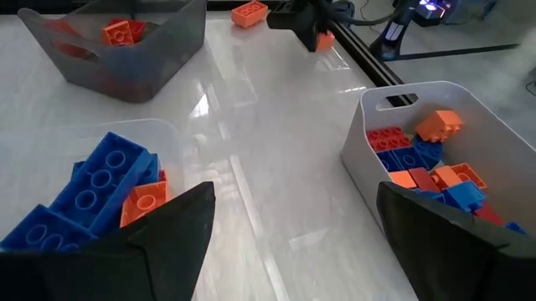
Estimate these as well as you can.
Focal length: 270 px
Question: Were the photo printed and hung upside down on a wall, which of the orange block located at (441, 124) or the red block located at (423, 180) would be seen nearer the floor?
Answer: The orange block.

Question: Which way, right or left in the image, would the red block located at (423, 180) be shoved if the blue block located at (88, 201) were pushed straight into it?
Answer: Right.

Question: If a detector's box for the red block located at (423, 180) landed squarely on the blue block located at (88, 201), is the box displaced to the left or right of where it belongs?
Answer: Left.

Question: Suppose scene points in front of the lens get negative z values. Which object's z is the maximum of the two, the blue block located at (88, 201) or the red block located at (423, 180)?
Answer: The blue block.

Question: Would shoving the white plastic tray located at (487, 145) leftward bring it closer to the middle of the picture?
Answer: Yes.

